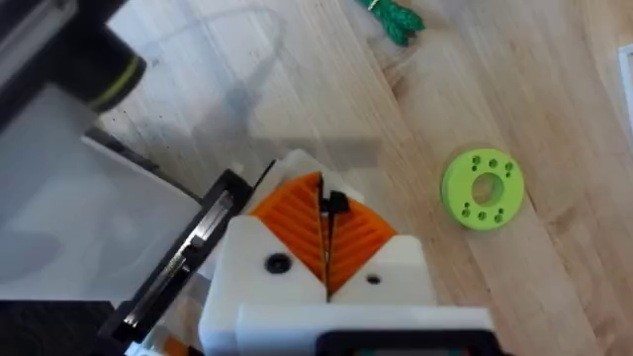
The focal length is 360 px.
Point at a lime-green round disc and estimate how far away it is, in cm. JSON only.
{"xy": [485, 216], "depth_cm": 38.9}
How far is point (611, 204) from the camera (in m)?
0.430
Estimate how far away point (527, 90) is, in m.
0.406
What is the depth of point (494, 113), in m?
0.403
